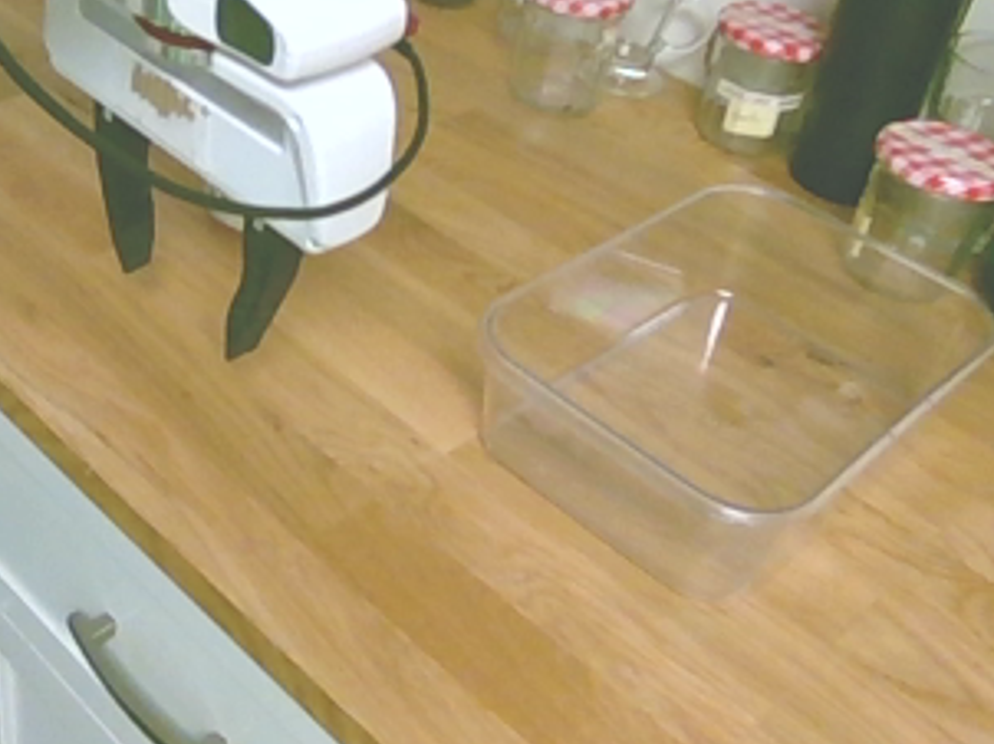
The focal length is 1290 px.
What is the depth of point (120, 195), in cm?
64.3
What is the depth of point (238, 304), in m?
0.60
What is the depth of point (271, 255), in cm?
57.5
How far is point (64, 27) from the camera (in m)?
0.61
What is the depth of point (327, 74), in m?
0.50
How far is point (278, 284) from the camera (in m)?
0.60
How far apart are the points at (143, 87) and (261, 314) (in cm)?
11.8
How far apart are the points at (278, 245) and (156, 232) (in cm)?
11.6
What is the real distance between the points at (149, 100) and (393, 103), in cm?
12.2
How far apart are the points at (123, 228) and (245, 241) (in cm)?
9.8
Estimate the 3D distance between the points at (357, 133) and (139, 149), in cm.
15.6
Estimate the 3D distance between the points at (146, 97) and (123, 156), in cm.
5.3
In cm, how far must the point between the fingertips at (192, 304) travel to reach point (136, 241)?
4.4
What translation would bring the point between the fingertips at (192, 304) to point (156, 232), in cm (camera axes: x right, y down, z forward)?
-2.0, -3.8, 1.4
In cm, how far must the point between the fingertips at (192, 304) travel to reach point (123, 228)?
5.2
